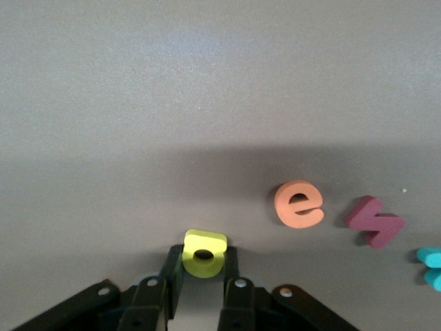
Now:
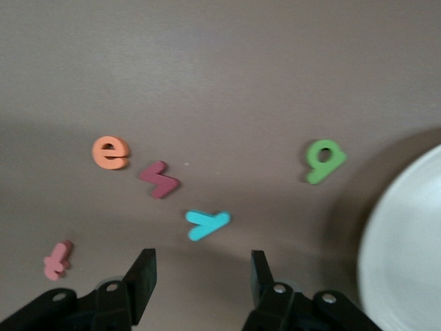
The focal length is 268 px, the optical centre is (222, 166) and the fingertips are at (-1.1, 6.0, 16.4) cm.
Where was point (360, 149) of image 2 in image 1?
out of view
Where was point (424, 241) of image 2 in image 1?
out of view
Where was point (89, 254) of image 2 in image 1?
out of view
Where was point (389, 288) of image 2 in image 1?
out of view
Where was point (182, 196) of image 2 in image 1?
[405, 234]
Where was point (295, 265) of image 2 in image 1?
out of view
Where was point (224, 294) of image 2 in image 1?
out of view
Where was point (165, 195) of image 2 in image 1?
[388, 241]
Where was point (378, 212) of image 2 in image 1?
out of view
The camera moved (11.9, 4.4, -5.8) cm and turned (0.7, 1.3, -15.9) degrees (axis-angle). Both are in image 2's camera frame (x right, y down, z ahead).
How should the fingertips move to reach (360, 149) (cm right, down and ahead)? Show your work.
Match in image 1: out of view, so can't triangulate
Depth ≈ 20.0 cm
Right of the camera = (x - centre x) * depth / focal length = (360 - 222) * 20.0 / 268 = 10.3 cm
Down from the camera = (y - centre y) * depth / focal length = (149 - 166) * 20.0 / 268 = -1.3 cm
From the fingertips = (right, down, depth) - fingertips = (10.3, -1.3, 20.0) - (-1.1, 6.0, 16.4) = (11.4, -7.3, 3.6) cm
If I closed now, would that point be between the fingertips? no
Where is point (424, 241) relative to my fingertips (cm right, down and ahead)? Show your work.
Match in image 1: out of view, so can't triangulate
Depth ≈ 19.8 cm
Right of the camera ≈ 15.2 cm
Down from the camera ≈ 5.6 cm
From the fingertips = (right, down, depth) - fingertips = (15.2, 5.6, 19.8) - (-1.1, 6.0, 16.4) = (16.3, -0.4, 3.4) cm
If I closed now, would that point be between the fingertips? no
